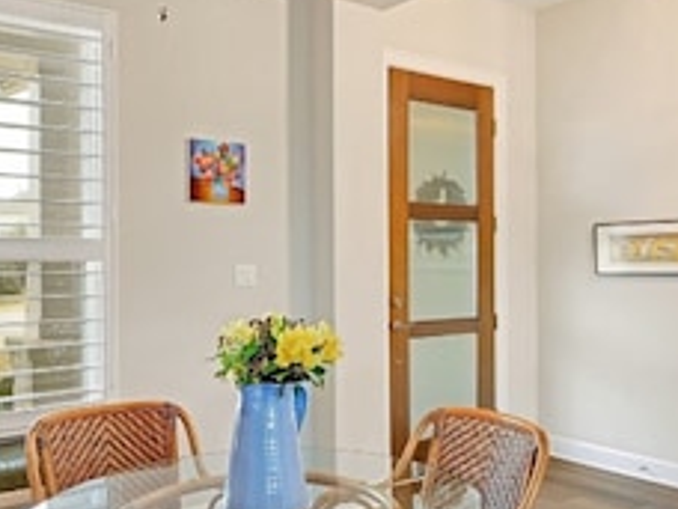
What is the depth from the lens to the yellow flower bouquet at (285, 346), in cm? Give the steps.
Edges: (213, 351), (341, 351)
Physical size across the line of sight ≈ 31.1 cm
Apparent size = 341 - 213 = 128 px
Focal length ≈ 760 px
Distance = focal length · physical size / apparent size = 760 · 31.1 / 128 = 184.7 cm
